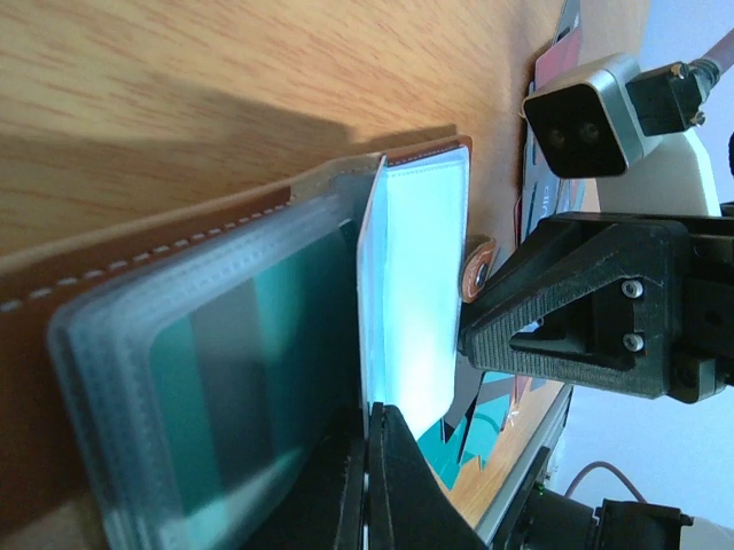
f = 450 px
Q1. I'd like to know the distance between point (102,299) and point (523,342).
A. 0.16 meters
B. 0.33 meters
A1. A. 0.16 meters

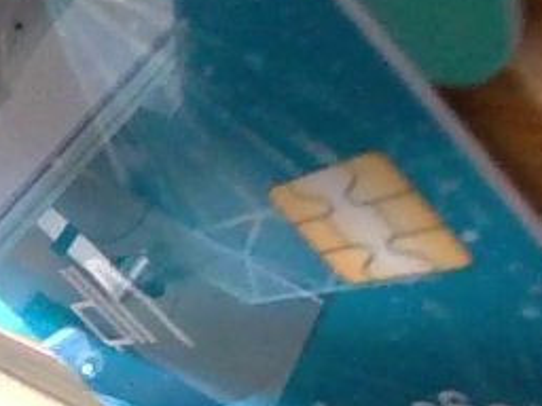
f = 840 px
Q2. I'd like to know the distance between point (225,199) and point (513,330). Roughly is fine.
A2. 0.02 meters.

